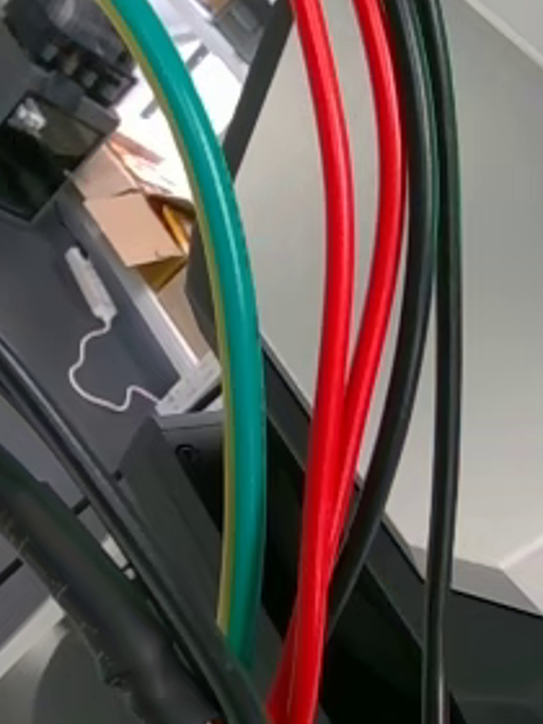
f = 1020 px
> In terms of depth, which comes first from the camera: pixel (417, 469) or pixel (27, 99)?
pixel (417, 469)
> camera to pixel (539, 383) distance pls
(in millimetres) Just the number.
169
> Give me the range from the camera to pixel (515, 327). (in millimetres) Just the number.
173
> Give me the range from the camera to pixel (301, 319). (in millimetres) Just the number.
223
> In this picture, how far from the camera is pixel (91, 298), in millimetres? Just the number.
3047
> Guess how far pixel (489, 334) is from the lens. (in millimetres) Just the number.
177
> Pixel (489, 334) to pixel (515, 327), how far, in millimetres? Just the number.
6
